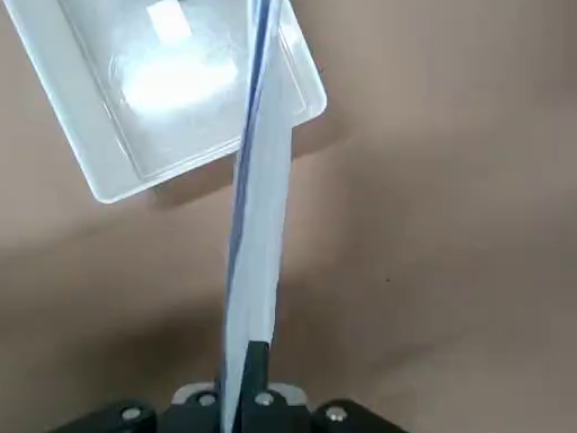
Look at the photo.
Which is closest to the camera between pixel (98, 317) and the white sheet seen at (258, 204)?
The white sheet seen at (258, 204)
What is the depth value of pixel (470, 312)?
Approximately 21.1 inches
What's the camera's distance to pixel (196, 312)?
Approximately 21.3 inches
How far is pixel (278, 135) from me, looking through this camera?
Approximately 6.9 inches
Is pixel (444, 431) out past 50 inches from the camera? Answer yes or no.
No
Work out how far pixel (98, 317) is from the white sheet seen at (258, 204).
Approximately 18.4 inches
